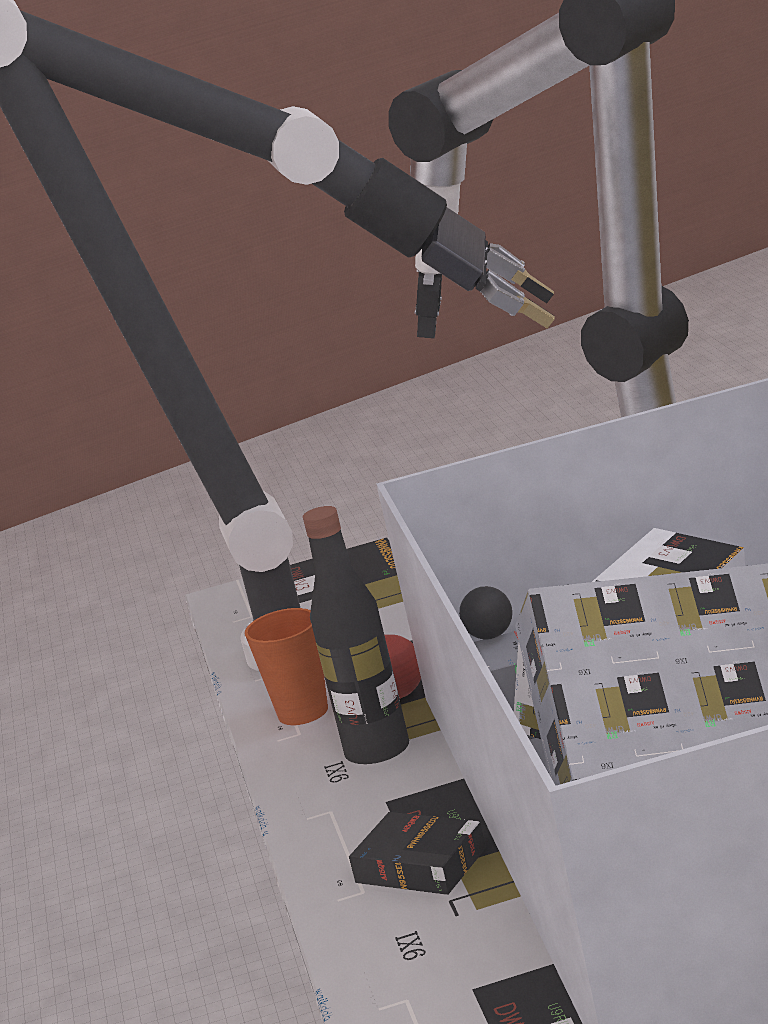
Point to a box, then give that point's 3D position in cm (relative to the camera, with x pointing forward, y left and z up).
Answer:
(417, 852), at (157.5, -2.6, -26.7)

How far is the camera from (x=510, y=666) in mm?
1725

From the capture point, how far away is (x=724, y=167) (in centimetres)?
561.3

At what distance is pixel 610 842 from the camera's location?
4.115 feet

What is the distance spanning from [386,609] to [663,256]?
369.0 cm

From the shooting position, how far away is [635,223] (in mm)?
2047

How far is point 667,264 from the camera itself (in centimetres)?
560.5

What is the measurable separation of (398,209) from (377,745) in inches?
19.92

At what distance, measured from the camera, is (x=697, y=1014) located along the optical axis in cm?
130.9

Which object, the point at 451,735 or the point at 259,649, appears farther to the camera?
the point at 259,649

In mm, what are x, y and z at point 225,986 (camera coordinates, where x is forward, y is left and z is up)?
(2907, 229, -685)

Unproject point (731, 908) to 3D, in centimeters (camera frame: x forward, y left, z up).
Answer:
(128.7, -22.2, -25.4)

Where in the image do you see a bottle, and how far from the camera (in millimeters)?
(352, 648), 1737 millimeters

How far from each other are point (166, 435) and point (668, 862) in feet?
12.704

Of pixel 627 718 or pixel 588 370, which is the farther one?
pixel 588 370

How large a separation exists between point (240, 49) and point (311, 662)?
3298 mm

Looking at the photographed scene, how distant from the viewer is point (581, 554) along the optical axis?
1.844 metres

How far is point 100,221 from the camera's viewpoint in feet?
5.977

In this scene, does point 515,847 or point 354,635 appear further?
point 354,635
